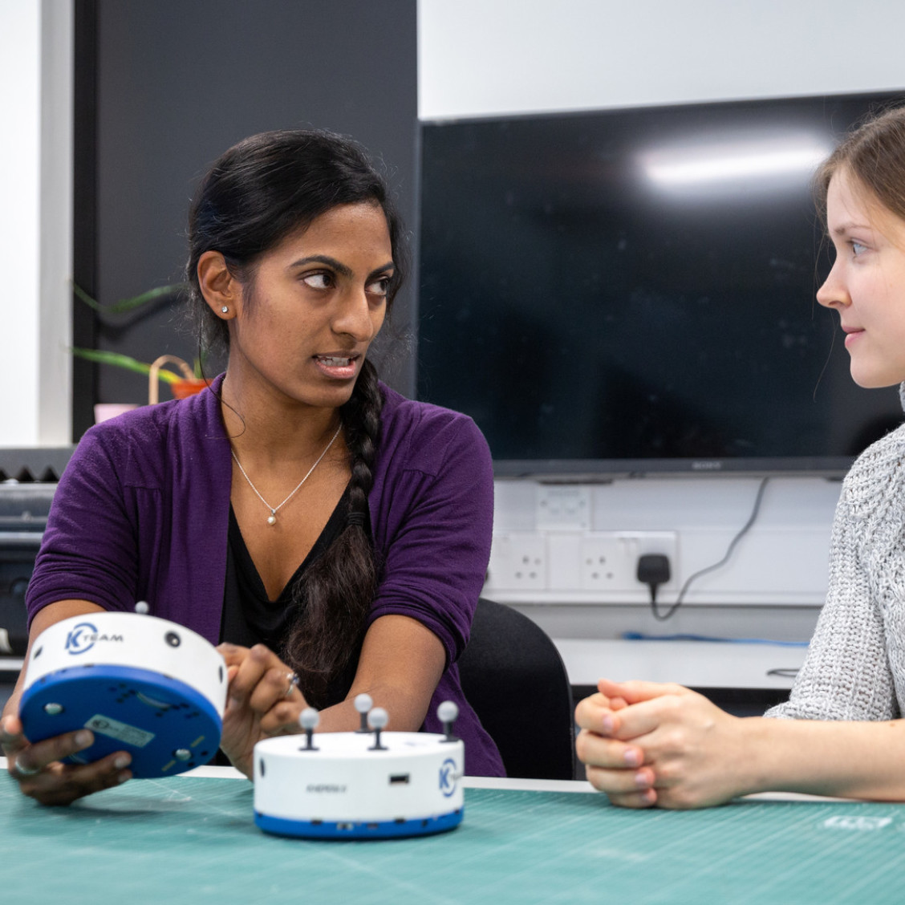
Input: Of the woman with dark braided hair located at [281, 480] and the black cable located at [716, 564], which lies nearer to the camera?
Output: woman with dark braided hair
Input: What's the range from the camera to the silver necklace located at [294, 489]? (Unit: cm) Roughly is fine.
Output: 189
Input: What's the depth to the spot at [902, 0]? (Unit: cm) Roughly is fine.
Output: 270
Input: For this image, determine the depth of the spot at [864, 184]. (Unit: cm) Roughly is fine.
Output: 169
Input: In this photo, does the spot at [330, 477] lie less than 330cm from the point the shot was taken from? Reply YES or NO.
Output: YES
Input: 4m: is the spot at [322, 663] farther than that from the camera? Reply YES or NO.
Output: NO
